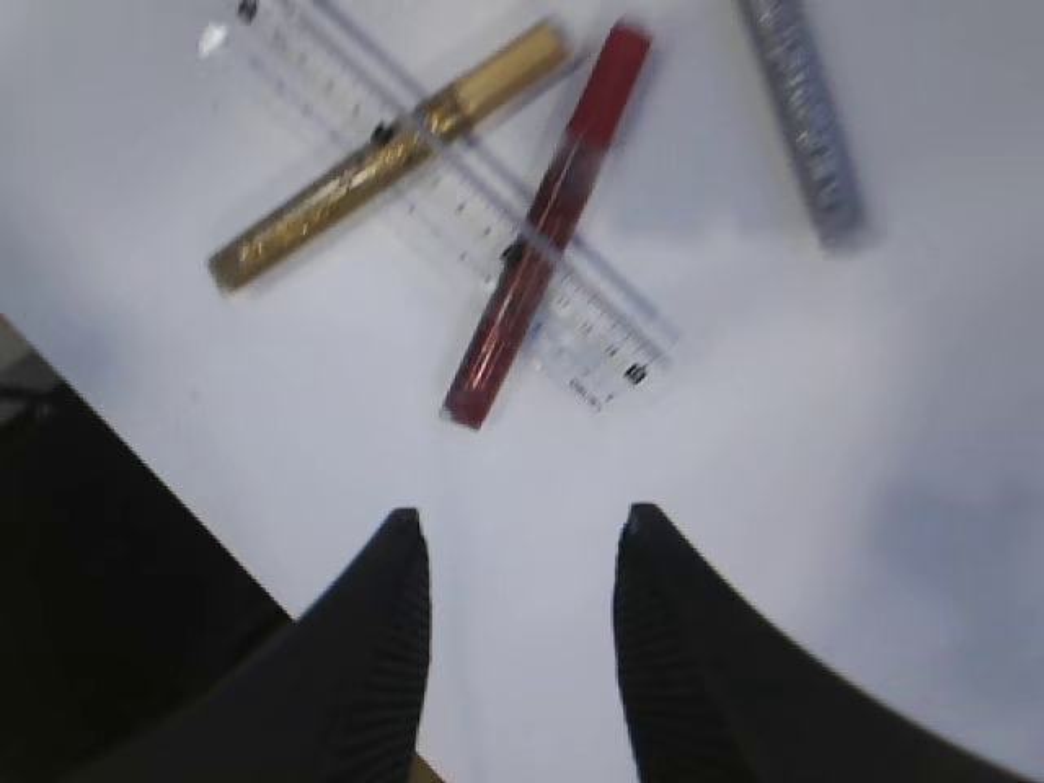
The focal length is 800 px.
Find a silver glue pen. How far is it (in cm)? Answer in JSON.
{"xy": [803, 115], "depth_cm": 21.5}
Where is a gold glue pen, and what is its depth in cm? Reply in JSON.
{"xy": [384, 155], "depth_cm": 22.8}
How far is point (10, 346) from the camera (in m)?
0.287
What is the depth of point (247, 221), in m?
0.251
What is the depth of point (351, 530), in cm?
27.5
